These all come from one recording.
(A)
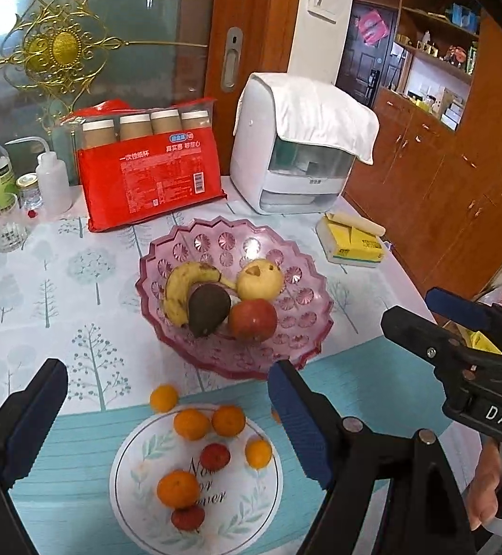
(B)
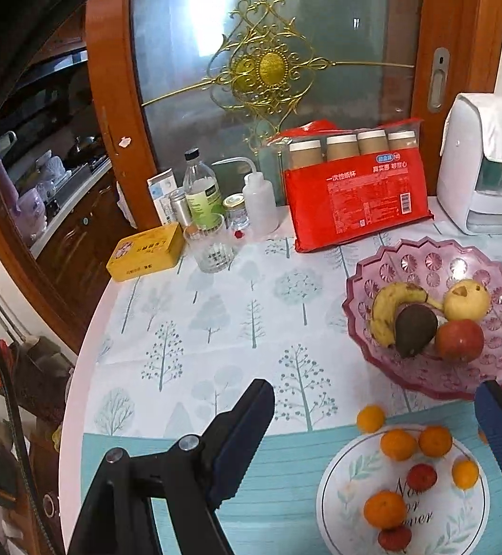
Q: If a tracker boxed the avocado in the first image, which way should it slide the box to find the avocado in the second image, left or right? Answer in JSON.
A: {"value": "right"}
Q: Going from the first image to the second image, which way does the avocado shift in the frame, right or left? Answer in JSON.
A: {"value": "right"}
